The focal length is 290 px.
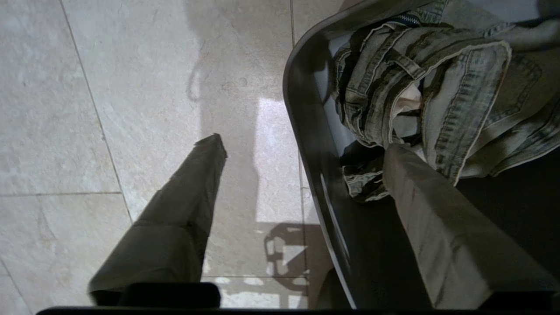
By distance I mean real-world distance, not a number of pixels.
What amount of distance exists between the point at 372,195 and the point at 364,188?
1.5cm

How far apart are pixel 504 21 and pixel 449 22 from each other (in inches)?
3.23

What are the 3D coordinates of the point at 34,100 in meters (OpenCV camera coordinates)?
(-0.426, -0.105, 0.495)

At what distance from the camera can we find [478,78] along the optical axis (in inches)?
13.12

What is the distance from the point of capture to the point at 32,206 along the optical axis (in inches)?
23.04

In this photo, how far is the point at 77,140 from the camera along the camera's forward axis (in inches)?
20.26

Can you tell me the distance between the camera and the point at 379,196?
39.3 cm

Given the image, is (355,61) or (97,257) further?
(97,257)

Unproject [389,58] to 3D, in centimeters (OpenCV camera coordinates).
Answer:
(12.1, -11.1, 30.5)

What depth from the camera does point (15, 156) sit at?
54.3 centimetres

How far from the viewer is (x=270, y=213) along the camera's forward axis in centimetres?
53.3

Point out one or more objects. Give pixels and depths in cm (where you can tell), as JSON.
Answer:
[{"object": "clothes", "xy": [428, 82]}, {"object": "basket", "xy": [306, 144]}, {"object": "tiled floor", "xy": [131, 87], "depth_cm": 46.7}]

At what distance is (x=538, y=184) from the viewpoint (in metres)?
0.346

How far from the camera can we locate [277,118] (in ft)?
1.515

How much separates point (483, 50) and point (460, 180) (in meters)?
0.170

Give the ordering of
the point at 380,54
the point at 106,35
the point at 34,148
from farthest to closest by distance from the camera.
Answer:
the point at 34,148 → the point at 106,35 → the point at 380,54

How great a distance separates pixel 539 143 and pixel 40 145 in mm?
790

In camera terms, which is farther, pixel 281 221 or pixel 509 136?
pixel 281 221
